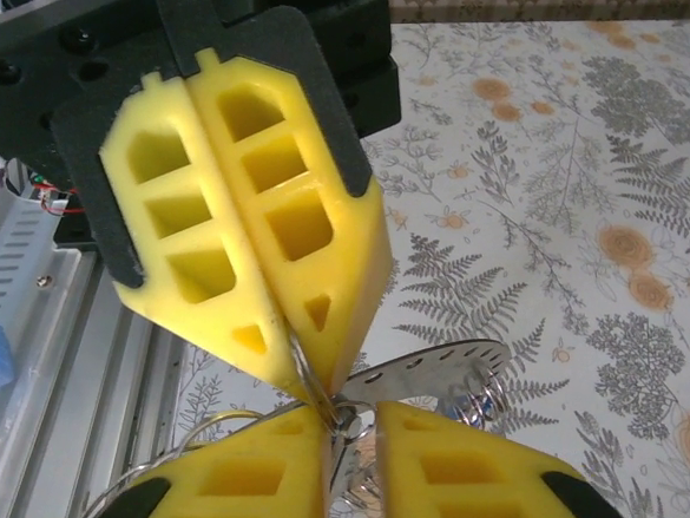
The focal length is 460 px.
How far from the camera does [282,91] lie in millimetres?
84

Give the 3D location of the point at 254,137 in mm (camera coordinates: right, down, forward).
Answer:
(-17, -22, 83)

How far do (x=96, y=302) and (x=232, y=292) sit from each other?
0.919ft

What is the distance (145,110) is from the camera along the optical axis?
8.4 centimetres

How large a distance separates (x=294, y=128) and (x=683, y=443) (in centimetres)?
29.8

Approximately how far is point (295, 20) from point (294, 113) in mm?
19

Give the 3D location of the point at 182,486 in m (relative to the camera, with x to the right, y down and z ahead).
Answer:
(-0.022, 0.031, 0.063)

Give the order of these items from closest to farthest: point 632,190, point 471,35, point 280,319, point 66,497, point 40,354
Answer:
point 280,319
point 66,497
point 40,354
point 632,190
point 471,35

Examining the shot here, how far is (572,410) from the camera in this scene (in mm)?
271

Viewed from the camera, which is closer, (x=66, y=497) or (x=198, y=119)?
(x=198, y=119)

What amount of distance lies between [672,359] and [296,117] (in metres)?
0.314

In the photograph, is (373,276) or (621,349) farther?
(621,349)

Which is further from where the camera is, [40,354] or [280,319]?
[40,354]

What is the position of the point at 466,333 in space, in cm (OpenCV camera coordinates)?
(8.0, 4.9, 30.2)

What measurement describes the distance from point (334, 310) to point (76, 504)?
244mm

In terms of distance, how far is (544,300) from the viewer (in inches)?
12.50

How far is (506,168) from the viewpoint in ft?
1.306

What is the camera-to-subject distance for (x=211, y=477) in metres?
0.067

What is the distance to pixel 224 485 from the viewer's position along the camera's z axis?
7.1 centimetres

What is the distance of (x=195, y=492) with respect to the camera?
6.2 cm

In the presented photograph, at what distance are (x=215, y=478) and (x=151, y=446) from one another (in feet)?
0.741

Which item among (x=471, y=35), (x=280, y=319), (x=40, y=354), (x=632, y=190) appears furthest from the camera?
(x=471, y=35)

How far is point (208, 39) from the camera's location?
8.6 centimetres
